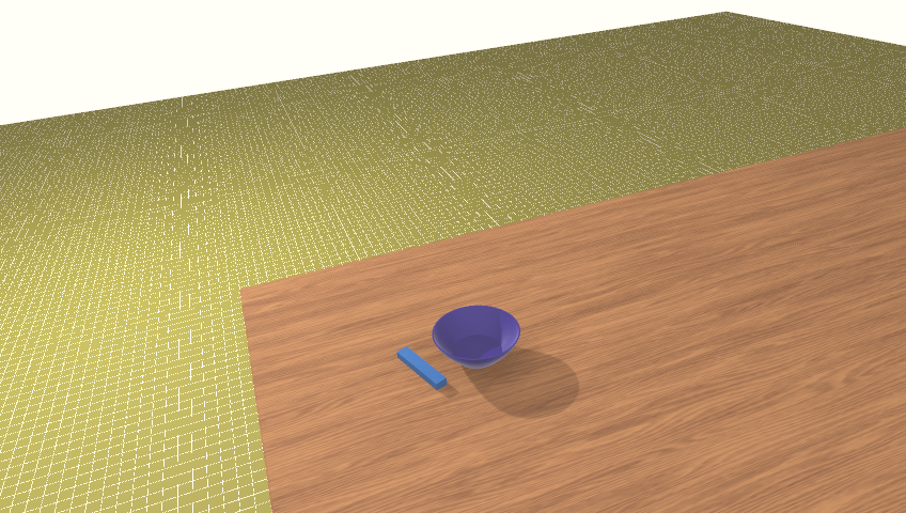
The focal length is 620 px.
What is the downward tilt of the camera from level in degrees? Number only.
31
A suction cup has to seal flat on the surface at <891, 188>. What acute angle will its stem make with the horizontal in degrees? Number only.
90
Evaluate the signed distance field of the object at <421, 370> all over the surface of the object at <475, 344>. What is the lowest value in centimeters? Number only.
2
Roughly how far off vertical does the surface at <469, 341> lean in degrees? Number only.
89
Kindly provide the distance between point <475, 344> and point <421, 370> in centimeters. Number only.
7
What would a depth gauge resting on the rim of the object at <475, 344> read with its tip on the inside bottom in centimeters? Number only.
3
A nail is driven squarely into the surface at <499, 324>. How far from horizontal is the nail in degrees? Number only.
36
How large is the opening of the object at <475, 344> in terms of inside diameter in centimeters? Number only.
10
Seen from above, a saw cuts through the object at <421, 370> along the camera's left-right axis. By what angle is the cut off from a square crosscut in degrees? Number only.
37
